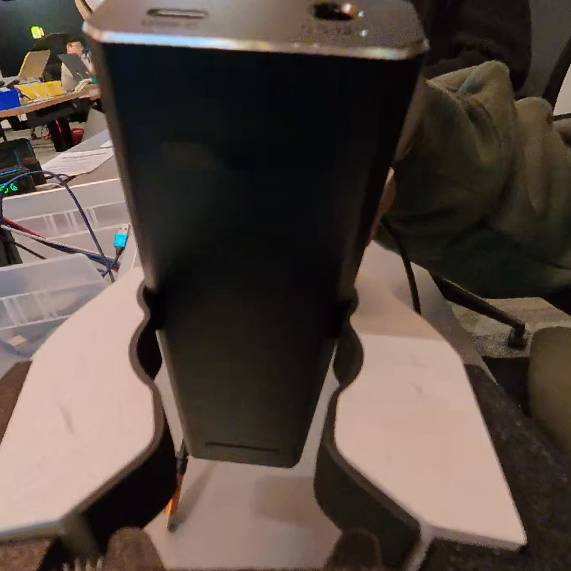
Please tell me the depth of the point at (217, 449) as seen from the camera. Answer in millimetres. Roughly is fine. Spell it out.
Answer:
One hundred forty-five millimetres.
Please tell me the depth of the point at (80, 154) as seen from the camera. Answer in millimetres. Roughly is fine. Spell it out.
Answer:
One thousand one hundred fourteen millimetres.
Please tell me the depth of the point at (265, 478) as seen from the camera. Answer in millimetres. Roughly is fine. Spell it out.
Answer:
Two hundred forty-one millimetres.
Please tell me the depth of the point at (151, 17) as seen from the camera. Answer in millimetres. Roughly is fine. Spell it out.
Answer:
Sixty-six millimetres.
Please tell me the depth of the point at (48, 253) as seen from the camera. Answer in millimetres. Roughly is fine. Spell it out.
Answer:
Four hundred eighty-nine millimetres.
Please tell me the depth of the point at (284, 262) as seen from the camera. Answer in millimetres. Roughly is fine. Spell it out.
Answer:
Ninety-three millimetres.
